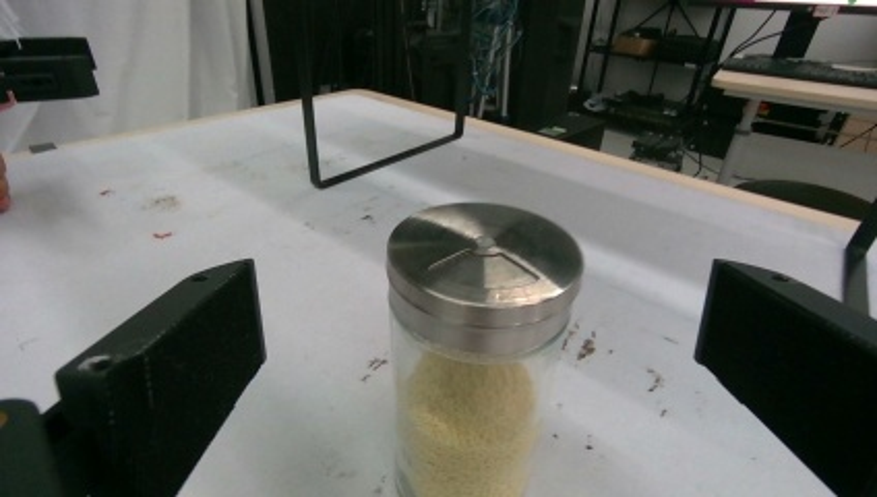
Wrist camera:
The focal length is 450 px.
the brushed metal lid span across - 0.044 metres.
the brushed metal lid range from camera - 0.106 metres.
